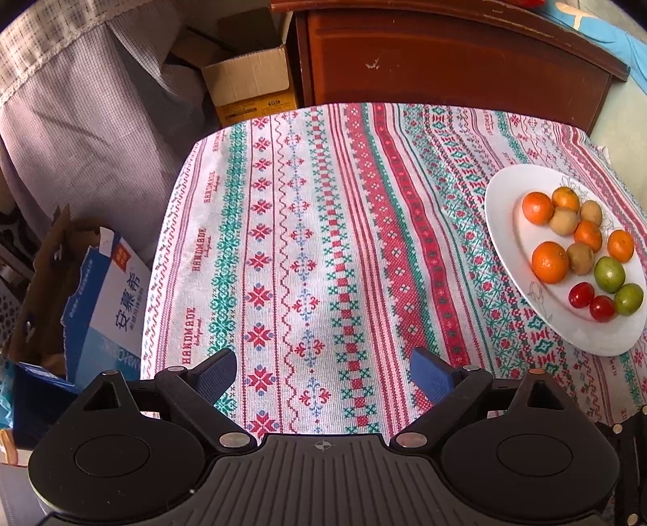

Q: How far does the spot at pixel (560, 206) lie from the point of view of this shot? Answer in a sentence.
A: The spot at pixel (560, 206) is at a depth of 210 millimeters.
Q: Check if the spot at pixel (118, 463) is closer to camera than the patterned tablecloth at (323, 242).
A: Yes
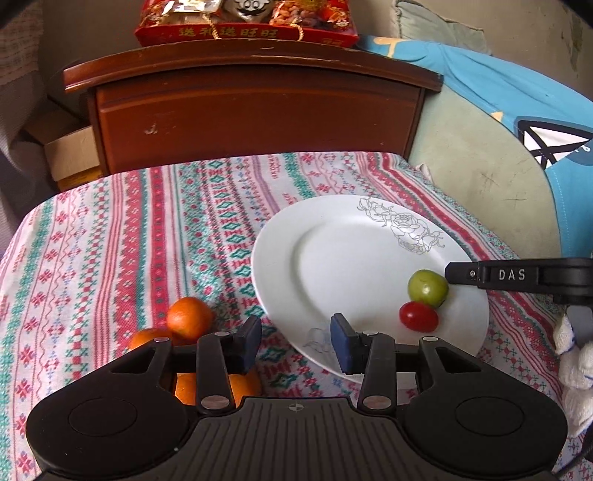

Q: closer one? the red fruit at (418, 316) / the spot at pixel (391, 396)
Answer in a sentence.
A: Between the red fruit at (418, 316) and the spot at pixel (391, 396), the one that comes first in depth is the spot at pixel (391, 396).
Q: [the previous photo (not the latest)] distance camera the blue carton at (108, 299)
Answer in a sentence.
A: Measured from the camera, the blue carton at (108, 299) is 343 millimeters away.
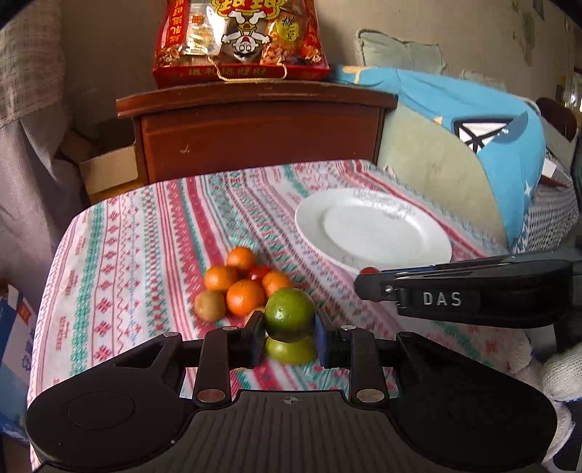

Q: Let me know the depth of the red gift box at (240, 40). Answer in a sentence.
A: The estimated depth of the red gift box at (240, 40) from the camera is 436 millimeters.
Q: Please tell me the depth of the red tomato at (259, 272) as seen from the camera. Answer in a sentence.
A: The photo places the red tomato at (259, 272) at a depth of 247 millimeters.
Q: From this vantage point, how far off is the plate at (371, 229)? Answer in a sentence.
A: The photo places the plate at (371, 229) at a depth of 336 millimeters.
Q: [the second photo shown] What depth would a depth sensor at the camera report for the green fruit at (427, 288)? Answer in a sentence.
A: From where the picture was taken, the green fruit at (427, 288) is about 181 millimeters away.
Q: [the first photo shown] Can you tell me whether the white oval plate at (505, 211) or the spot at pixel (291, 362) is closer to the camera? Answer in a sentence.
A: In the comparison between the white oval plate at (505, 211) and the spot at pixel (291, 362), the closer to the camera is the spot at pixel (291, 362).
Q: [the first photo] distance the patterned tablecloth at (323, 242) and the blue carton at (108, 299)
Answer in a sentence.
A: In the real scene, the patterned tablecloth at (323, 242) and the blue carton at (108, 299) are separated by 329 millimeters, point to point.
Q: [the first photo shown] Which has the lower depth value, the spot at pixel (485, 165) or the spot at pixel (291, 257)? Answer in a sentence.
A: Depth-wise, of the spot at pixel (485, 165) and the spot at pixel (291, 257), the nearer is the spot at pixel (291, 257).
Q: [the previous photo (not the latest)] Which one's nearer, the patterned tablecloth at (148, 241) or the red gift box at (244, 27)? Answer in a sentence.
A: Checking the patterned tablecloth at (148, 241) against the red gift box at (244, 27), the one with less depth is the patterned tablecloth.
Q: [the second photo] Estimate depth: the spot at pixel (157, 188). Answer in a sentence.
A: Relative to the camera, the spot at pixel (157, 188) sits at a depth of 272 millimeters.
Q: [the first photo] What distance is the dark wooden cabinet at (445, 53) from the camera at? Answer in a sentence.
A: Seen from the camera, the dark wooden cabinet at (445, 53) lies at a depth of 234 millimeters.
